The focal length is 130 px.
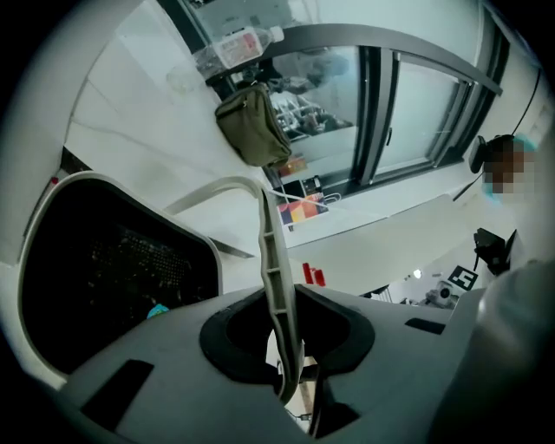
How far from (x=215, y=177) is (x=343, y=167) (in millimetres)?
1039

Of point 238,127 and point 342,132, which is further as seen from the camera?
point 342,132

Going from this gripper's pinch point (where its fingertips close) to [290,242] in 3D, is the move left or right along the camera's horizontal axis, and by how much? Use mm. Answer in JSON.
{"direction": "right", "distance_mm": 75}

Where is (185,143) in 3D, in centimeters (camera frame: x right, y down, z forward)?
(-20.5, -17.0, 22.3)

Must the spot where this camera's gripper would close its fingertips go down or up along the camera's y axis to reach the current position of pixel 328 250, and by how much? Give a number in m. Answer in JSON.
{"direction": "down", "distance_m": 0.141}

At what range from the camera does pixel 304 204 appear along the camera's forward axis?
76.4 cm

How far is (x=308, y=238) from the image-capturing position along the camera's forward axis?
92.2 centimetres

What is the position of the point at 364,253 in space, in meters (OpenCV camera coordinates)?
(0.552, 0.209, 0.754)

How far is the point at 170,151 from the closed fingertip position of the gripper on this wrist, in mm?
327

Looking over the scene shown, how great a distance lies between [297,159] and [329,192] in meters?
0.36

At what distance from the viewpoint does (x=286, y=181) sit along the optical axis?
3.526 ft

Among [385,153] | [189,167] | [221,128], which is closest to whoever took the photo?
[189,167]

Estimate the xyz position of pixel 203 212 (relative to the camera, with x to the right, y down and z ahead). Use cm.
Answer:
(-25.8, -3.2, 40.6)

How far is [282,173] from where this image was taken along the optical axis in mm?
993

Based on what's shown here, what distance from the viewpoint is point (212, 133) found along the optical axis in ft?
0.92

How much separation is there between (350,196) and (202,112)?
1.02 meters

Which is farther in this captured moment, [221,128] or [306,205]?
[306,205]

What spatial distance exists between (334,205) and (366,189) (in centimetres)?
29.1

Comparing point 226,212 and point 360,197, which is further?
point 360,197

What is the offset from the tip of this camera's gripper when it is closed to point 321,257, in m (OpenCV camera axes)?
(0.271, 0.192, 0.732)

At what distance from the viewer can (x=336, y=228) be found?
0.88 meters

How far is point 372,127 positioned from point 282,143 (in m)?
0.55

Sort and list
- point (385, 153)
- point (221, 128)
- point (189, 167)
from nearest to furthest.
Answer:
1. point (189, 167)
2. point (221, 128)
3. point (385, 153)

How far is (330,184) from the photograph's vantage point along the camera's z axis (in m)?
1.01

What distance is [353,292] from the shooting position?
690 mm

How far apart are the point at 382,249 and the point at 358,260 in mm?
184

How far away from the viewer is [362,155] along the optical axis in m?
0.72
